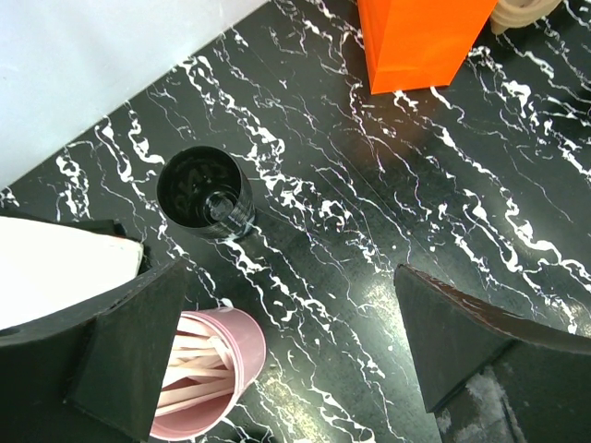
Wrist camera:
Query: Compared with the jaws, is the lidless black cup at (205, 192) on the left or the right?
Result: left
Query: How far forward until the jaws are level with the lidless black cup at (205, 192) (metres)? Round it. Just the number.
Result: 0.23
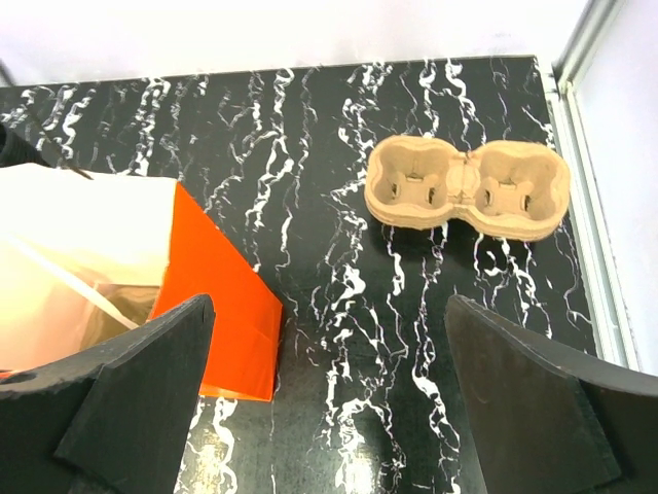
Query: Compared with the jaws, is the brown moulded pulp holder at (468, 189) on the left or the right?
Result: right
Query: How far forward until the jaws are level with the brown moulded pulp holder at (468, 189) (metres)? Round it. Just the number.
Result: 0.25
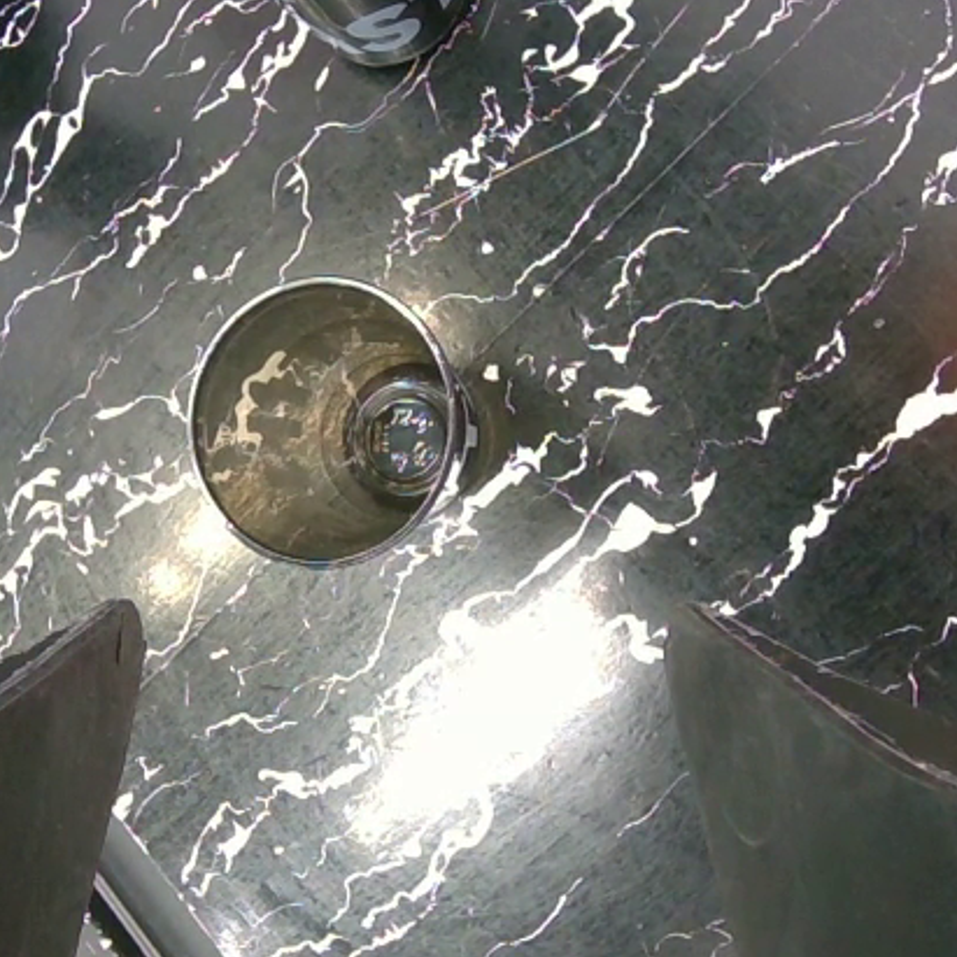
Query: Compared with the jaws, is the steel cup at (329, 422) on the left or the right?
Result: left
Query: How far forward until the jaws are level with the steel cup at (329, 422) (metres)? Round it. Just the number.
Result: 0.19
